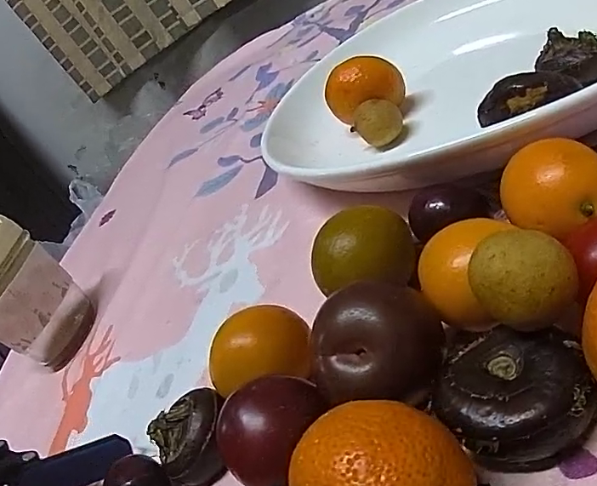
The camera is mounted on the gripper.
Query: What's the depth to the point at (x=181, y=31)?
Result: 122.3 centimetres
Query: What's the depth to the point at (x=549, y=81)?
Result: 17.1 centimetres
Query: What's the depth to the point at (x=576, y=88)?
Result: 17.0 centimetres
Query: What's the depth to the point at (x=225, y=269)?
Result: 29.3 centimetres
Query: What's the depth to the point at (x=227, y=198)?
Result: 37.1 centimetres
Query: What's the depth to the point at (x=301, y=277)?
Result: 23.9 centimetres
